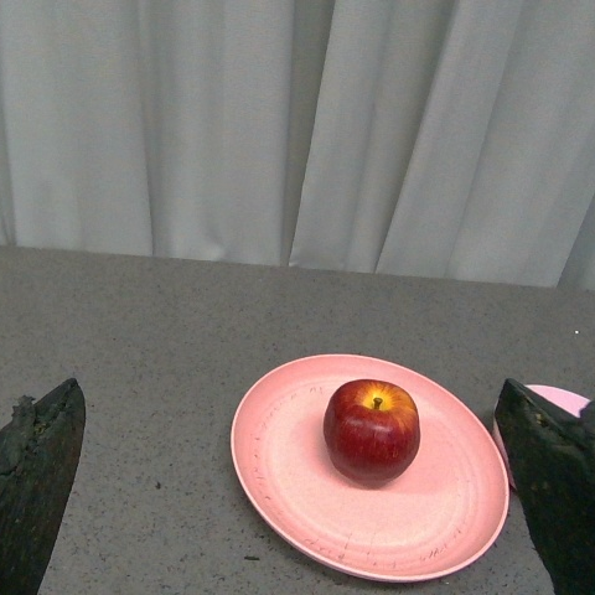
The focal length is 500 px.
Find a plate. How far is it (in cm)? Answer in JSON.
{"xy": [420, 527], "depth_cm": 38.2}
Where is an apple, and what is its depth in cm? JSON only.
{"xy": [371, 420], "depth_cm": 37.8}
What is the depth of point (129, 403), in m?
0.486
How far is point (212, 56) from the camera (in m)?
0.584
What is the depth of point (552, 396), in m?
0.463
